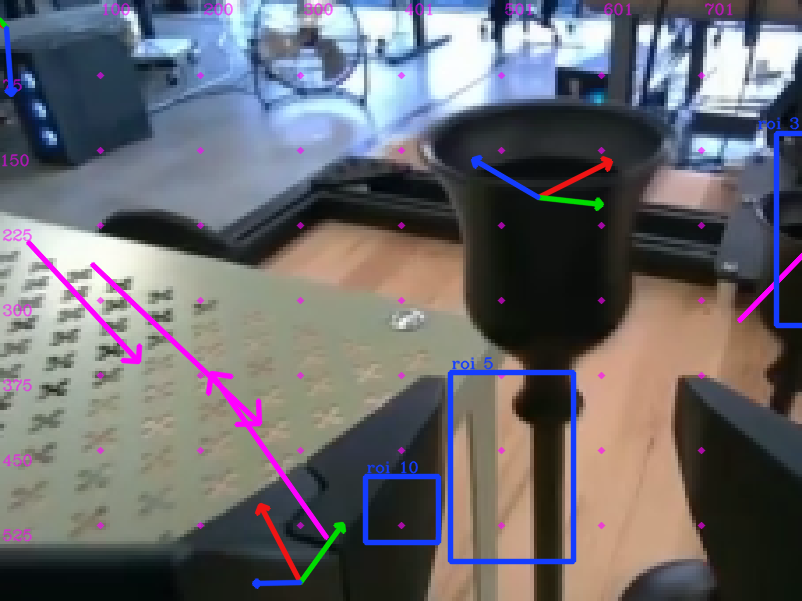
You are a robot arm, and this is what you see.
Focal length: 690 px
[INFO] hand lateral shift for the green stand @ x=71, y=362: 11 cm to the left
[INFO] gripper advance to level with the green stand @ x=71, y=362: 5 cm
